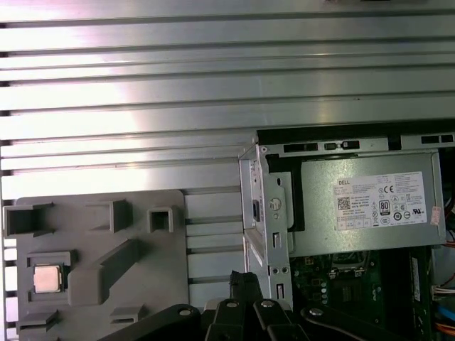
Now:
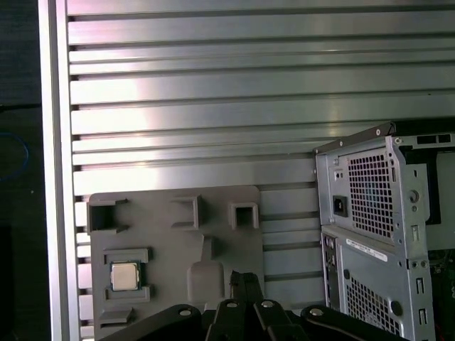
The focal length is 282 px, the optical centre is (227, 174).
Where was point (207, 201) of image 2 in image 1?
[133, 205]
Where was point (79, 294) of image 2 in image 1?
[5, 296]
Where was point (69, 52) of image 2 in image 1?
[0, 58]
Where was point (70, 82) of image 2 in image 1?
[0, 88]
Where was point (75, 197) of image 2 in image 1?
[3, 201]
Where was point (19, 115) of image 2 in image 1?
out of view
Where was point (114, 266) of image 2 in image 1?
[36, 268]
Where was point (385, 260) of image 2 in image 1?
[261, 265]
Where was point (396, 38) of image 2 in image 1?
[324, 44]
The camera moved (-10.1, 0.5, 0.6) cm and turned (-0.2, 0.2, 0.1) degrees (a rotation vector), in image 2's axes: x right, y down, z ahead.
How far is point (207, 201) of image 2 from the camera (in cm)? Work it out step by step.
In image 1: (133, 205)
Lens distortion: small
Corrected for the turn = (133, 205) rotated by (0.2, -0.2, -0.1) degrees = (132, 204)
Parallax in x = 132 - 207 = -75 px
Pixels from centre = 132 - 227 = -95 px
Depth = (focal length * move right - pixels from centre * move ahead) / parallax = (282 * (-10.1) - (-95) * 0.6) / (-75) = (-2848.2 - (-57)) / (-75) = -2791.2 / (-75) = 37.2 cm
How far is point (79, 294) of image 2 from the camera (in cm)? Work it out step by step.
In image 1: (5, 296)
Lens distortion: small
Corrected for the turn = (5, 296) rotated by (0.2, -0.2, -0.1) degrees = (4, 296)
Parallax in x = 4 - 79 = -75 px
Pixels from centre = 4 - 227 = -223 px
Depth = (focal length * move right - pixels from centre * move ahead) / parallax = (282 * (-10.1) - (-223) * 0.6) / (-75) = (-2848.2 - (-133.8)) / (-75) = -2714.4 / (-75) = 36.2 cm
